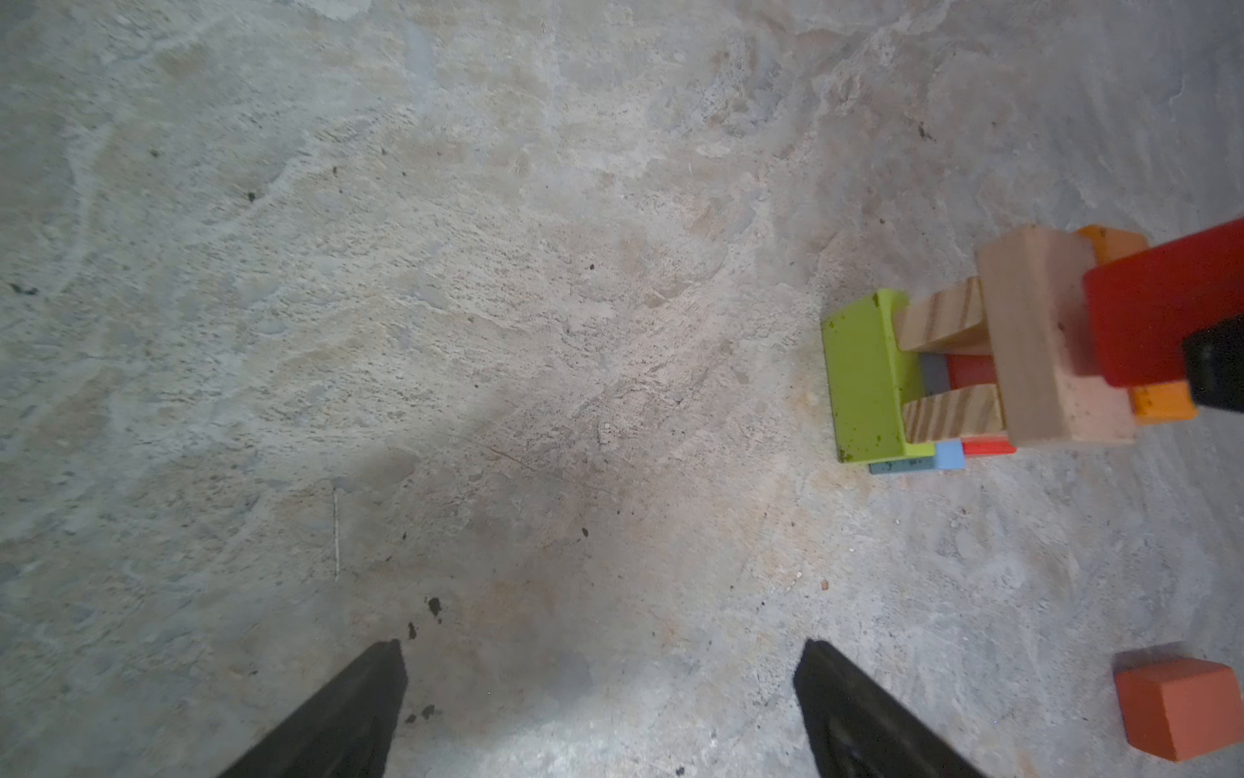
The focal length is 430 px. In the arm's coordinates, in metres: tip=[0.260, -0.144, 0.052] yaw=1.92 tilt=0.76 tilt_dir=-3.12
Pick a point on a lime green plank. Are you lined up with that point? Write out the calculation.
Lime green plank: pixel (875, 374)
Spot straight below the gripper: (553, 622)
Offset right in the image ≈ 0.118 m
Offset up in the image ≈ 0.079 m
Image right, in the arm's axes = (cos(yaw), sin(yaw)) = (cos(1.92), sin(1.92)) = (-0.342, 0.940)
Image up, in the arm's axes = (-sin(yaw), cos(yaw)) = (-0.940, -0.342)
Move = offset right × image right + offset up × image up = 0.118 × (-0.342, 0.940) + 0.079 × (-0.940, -0.342) = (-0.115, 0.084) m
Goal = tip + move = (0.260, -0.144) + (-0.115, 0.084) = (0.145, -0.060) m
Distance to move = √((-0.115)² + 0.084²) = 0.142 m
Lined up (within 0.02 m)? 0.142 ≥ 0.02, so no
